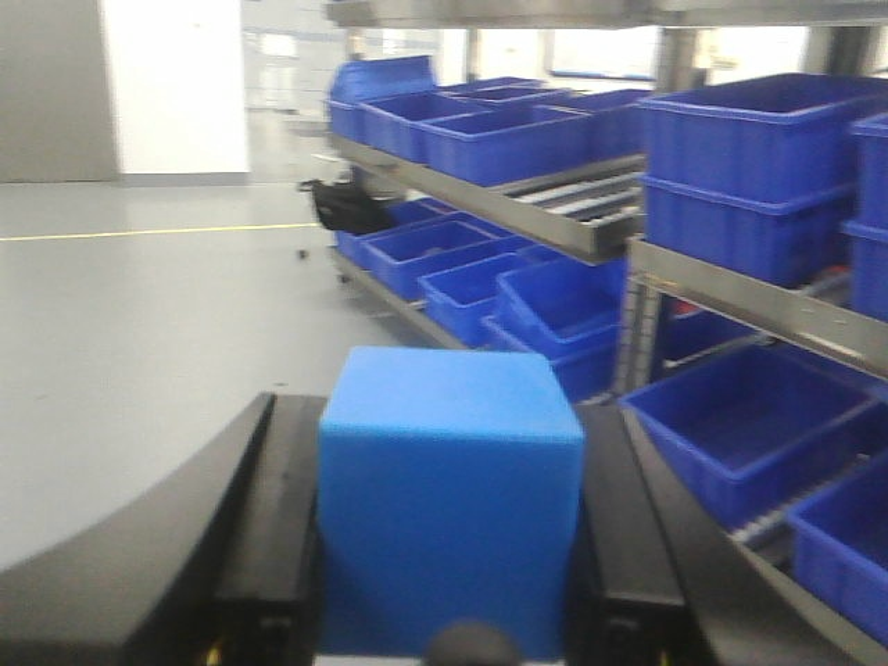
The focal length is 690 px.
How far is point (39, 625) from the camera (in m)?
0.06
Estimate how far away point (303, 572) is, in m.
0.08
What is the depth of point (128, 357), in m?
3.06
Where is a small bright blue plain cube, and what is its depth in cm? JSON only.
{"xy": [448, 493], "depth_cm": 8.7}
